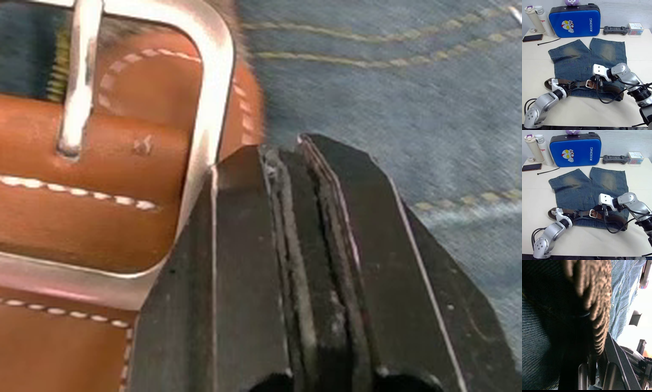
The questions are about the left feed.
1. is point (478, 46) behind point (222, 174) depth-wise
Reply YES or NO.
YES
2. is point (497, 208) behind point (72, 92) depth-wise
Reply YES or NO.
YES
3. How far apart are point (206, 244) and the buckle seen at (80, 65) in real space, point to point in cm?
3.1
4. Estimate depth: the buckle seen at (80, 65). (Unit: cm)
8.6
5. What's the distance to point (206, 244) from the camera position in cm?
7.2
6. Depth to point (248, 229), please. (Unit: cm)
7.3
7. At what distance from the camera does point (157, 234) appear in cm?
9.0
